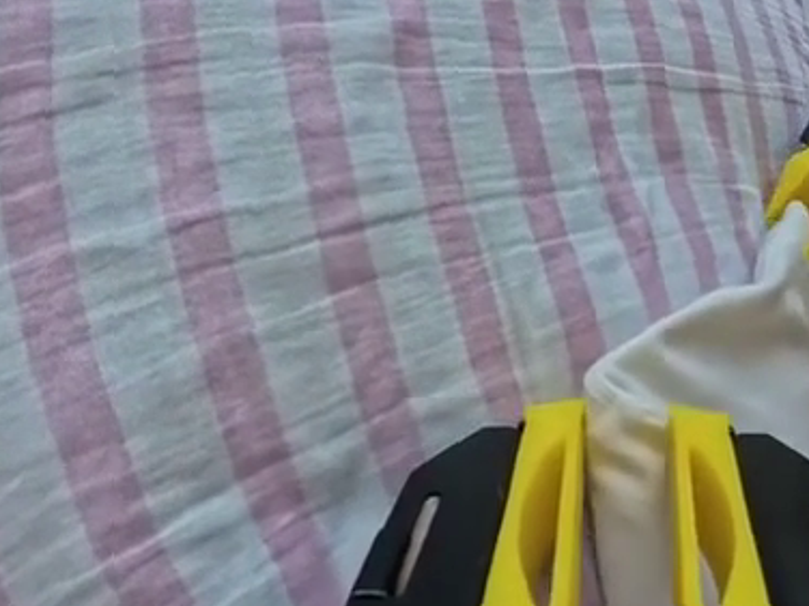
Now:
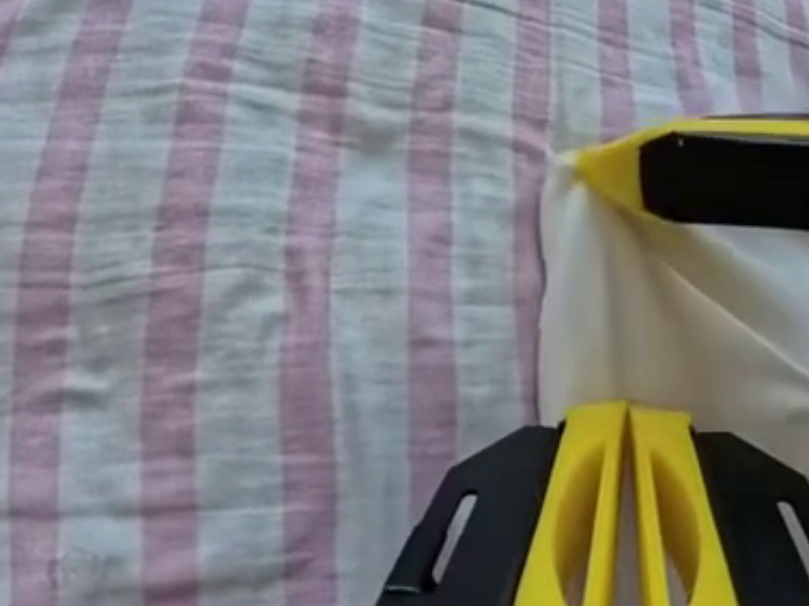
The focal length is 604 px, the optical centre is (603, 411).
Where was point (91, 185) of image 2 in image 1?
out of view
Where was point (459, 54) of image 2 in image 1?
[390, 324]
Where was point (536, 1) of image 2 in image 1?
[445, 181]
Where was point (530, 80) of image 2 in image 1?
[474, 314]
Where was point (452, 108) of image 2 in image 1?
[411, 406]
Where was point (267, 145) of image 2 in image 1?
[250, 587]
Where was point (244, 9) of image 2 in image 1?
[111, 414]
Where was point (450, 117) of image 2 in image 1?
[413, 419]
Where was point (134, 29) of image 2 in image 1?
out of view
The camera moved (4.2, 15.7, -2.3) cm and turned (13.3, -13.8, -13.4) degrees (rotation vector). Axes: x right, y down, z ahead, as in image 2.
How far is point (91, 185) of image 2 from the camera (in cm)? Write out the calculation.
Match in image 1: out of view, so can't triangulate
Depth by eye ~ 14.4 cm
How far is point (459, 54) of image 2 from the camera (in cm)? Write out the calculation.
Match in image 1: (390, 324)
Lens distortion: too large to triangulate
Depth by eye ~ 22.5 cm
